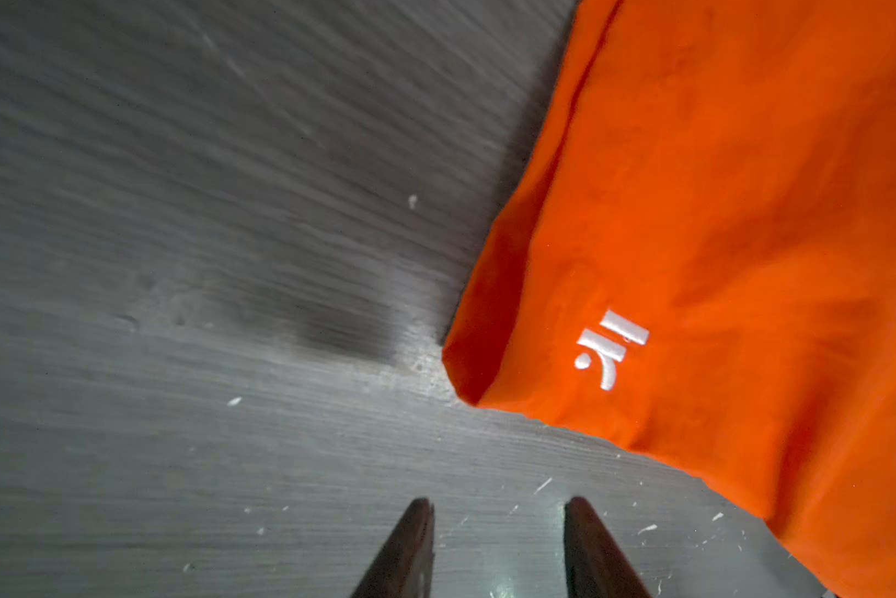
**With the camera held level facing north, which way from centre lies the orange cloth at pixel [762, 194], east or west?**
East.

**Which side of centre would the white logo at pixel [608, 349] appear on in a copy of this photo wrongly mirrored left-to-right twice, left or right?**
Right.

